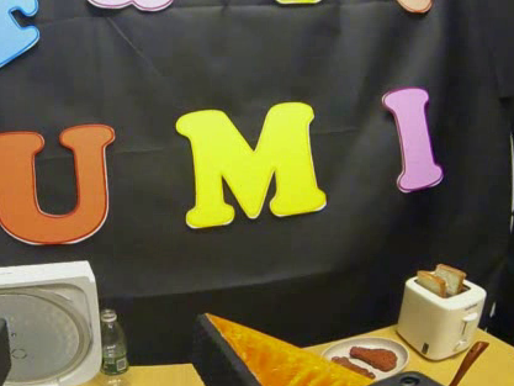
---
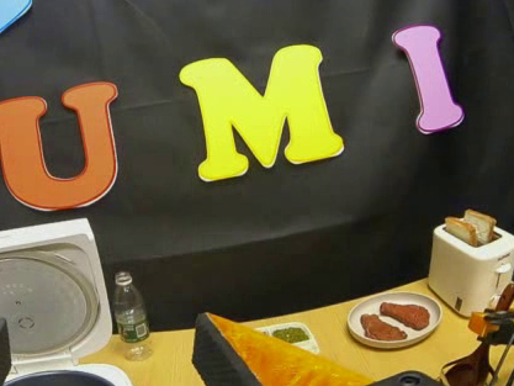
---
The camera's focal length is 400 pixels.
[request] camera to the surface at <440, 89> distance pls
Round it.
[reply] 88 cm
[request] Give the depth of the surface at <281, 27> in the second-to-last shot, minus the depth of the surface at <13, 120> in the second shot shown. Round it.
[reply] 15 cm
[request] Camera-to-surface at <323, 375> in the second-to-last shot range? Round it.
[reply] 11 cm
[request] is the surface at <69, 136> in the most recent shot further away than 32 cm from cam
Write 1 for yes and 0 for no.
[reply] 1
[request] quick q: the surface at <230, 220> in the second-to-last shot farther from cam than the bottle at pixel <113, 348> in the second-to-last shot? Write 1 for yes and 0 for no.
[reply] 1
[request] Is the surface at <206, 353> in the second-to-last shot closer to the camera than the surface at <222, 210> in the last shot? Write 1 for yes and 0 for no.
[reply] 1
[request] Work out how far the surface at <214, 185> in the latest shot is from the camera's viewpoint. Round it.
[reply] 82 cm
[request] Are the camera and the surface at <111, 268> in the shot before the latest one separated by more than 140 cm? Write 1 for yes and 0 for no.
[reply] 0
